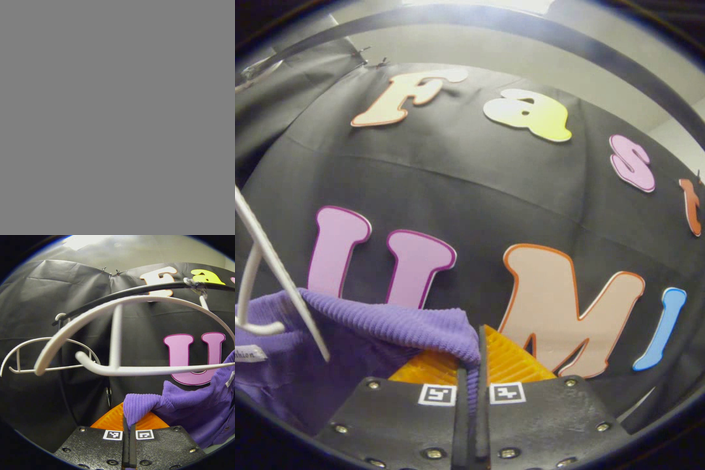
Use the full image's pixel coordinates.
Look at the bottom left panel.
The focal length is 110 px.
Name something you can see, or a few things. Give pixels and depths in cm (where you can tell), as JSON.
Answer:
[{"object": "purple knitted button-front garment", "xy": [208, 405]}, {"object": "black curved rail", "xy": [116, 295], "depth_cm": 18.6}]

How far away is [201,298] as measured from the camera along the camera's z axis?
0.111 m

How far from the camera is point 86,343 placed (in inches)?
19.45

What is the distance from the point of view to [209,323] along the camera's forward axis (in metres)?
0.322

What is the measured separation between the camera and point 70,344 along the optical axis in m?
0.438

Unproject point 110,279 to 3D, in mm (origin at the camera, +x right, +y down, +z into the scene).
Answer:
(-86, -757, 730)

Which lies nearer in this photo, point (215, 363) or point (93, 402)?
point (215, 363)

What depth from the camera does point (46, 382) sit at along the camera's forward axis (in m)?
0.339

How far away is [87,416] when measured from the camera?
450mm

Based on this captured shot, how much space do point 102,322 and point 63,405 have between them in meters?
0.540

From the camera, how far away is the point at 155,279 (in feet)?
1.581

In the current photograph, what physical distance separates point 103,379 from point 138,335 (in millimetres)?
349

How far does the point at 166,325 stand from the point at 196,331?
0.167 metres

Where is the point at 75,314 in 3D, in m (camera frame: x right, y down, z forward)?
(-0.116, -0.116, 0.251)

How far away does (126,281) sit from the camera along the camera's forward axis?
0.656 m

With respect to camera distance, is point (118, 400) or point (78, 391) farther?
point (118, 400)

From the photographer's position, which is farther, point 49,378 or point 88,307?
point 49,378

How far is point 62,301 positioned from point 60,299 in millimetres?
13
